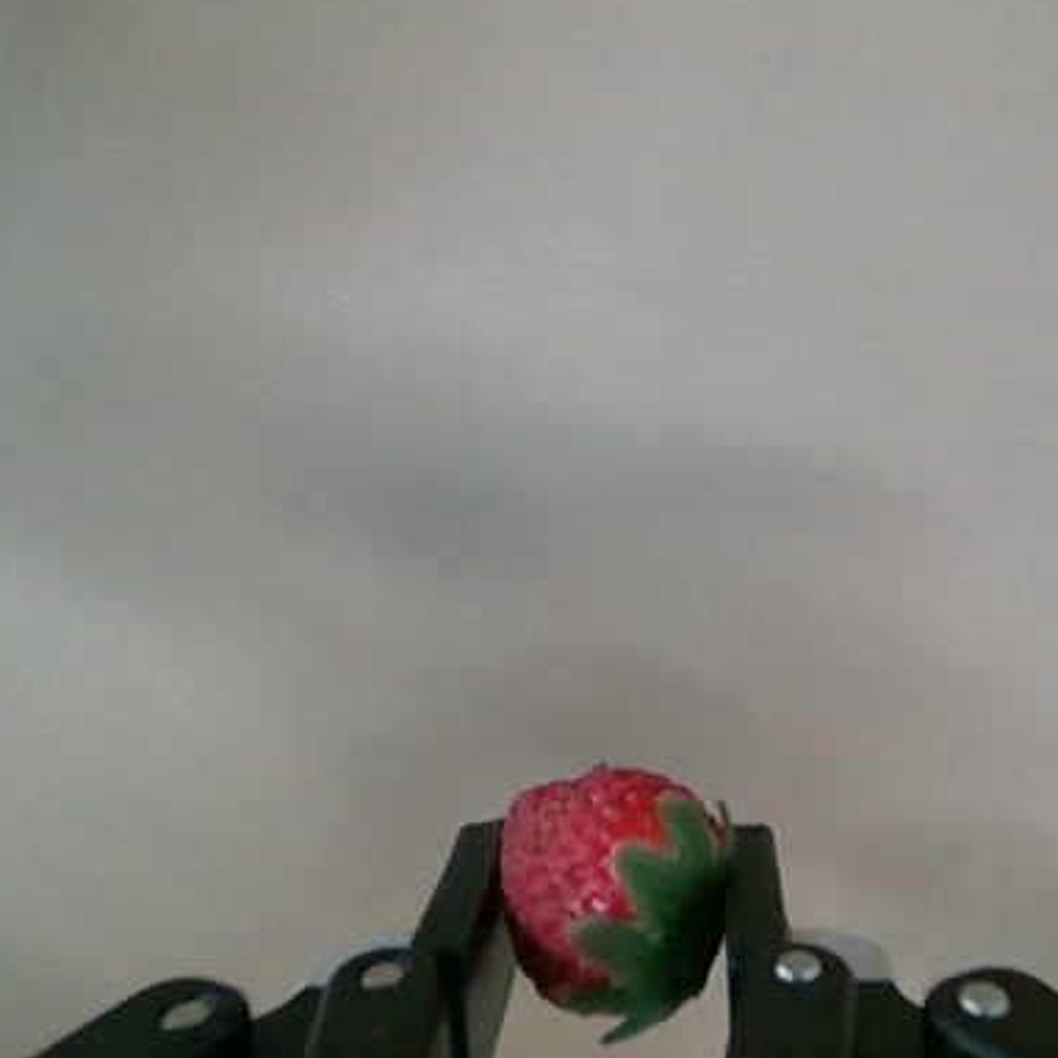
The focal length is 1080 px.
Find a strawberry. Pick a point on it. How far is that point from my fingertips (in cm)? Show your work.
Where the fingertips would meet: at (617, 884), depth ≈ 16.4 cm
Strawberry: at (616, 857), depth ≈ 13.0 cm
Ahead = object depth − fingertip depth = 13.0 − 16.4 = -3.4 cm
Right of the fingertips ≈ 0.2 cm
Down from the fingertips ≈ -1.6 cm
Total distance = √(ahead² + right² + down²) = √((-3.4)² + 0.2² + (-1.6)²) = 3.8 cm
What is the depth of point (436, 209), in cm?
28.8
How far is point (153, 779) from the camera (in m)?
0.31
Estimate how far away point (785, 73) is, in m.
0.26
